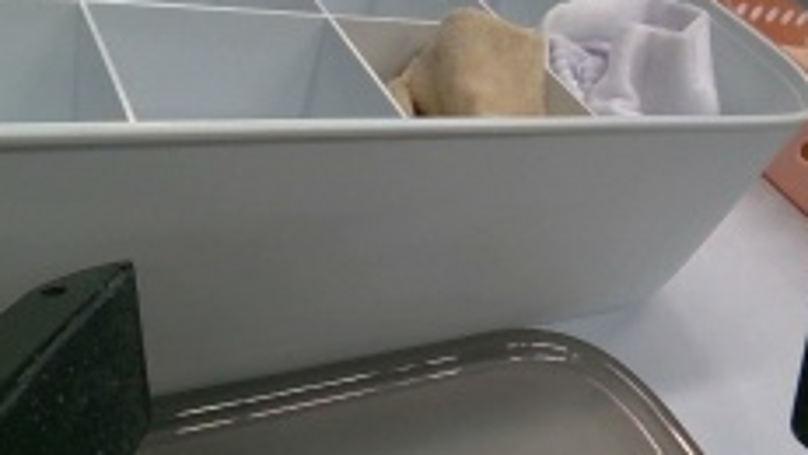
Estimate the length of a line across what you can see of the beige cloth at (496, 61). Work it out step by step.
Physical size: about 3.6 cm
Endpoints: (414, 61), (543, 61)
Apparent size = 543 - 414 = 129 px
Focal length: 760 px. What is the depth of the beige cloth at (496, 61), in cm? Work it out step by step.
Distance = focal length * physical size / apparent size = 760 * 3.6 / 129 = 21.2 cm
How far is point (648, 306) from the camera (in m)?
0.250
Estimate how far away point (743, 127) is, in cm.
18.0
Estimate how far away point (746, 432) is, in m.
0.220
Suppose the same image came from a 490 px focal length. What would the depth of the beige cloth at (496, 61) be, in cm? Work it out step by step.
Distance = focal length * physical size / apparent size = 490 * 3.6 / 129 = 13.7 cm
